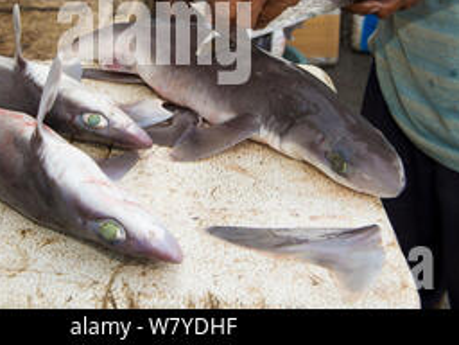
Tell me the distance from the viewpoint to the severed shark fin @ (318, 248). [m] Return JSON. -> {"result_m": 1.20}
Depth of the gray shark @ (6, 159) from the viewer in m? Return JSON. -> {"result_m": 1.29}
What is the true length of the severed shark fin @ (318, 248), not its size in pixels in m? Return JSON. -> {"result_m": 0.21}
